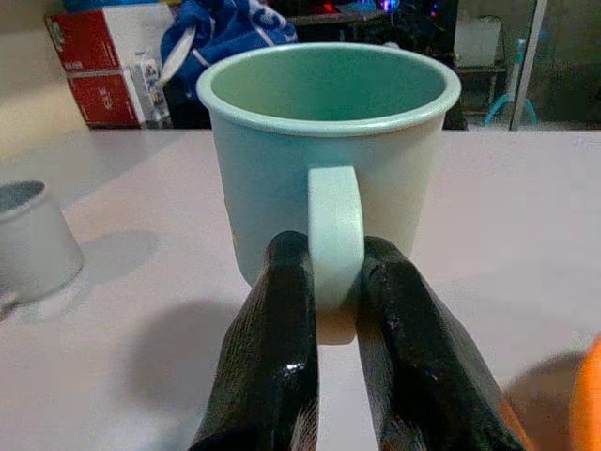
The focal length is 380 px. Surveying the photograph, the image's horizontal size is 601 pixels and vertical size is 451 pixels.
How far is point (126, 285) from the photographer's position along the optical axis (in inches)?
12.09

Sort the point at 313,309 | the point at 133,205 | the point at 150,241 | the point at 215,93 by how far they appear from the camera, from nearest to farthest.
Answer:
the point at 313,309 → the point at 215,93 → the point at 150,241 → the point at 133,205

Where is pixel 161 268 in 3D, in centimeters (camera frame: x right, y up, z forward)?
(-11.9, -3.9, 32.2)

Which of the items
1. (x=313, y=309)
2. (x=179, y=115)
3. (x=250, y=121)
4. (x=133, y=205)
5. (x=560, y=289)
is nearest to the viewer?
(x=313, y=309)

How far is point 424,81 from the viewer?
137mm

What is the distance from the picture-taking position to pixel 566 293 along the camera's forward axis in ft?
0.820

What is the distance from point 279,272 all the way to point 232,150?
0.056m

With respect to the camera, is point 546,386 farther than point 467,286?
No

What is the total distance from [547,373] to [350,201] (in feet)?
0.608

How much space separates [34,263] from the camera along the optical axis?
0.948 ft

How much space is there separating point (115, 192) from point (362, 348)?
464mm

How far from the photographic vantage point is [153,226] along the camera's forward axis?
0.384m

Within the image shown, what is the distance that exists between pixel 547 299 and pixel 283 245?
235mm

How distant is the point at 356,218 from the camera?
0.274 ft

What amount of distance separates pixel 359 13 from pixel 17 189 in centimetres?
74.0

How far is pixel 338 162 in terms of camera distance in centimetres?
9.9

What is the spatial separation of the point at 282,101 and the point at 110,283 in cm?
23.4

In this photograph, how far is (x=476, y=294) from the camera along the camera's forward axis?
25.9 cm

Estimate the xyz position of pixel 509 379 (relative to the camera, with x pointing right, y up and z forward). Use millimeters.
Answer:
(110, -83, 199)

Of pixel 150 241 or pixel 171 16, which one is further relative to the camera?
pixel 171 16

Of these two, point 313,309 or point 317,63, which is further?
point 317,63

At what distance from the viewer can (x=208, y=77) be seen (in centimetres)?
12.9

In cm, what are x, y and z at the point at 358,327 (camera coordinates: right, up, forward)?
(1.3, -2.3, 8.4)
